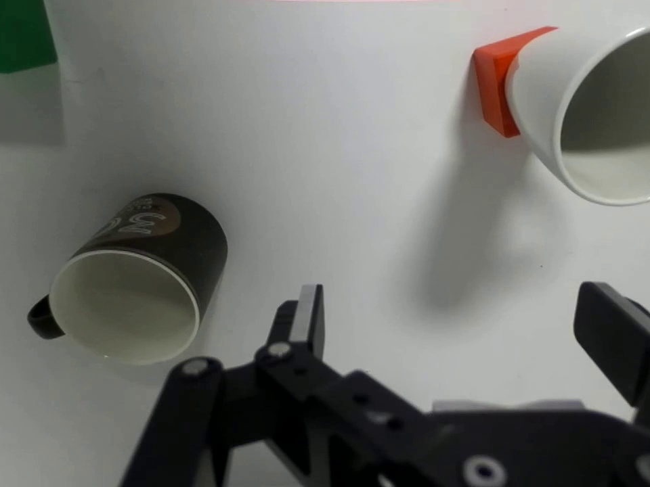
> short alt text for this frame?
Gripper above two mugs and colored blocks
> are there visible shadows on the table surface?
yes, soft shadows
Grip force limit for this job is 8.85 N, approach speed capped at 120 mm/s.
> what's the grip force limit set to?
8.85 N
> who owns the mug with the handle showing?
can't tell from the photo
> Work out how far the white cup at [542, 95] is from the camera's viewpoint.
Approximately 187 mm
> Looking at this photo, is pixel [66, 174] or pixel [372, 367] farther from where the picture was taken?
Pixel [372, 367]
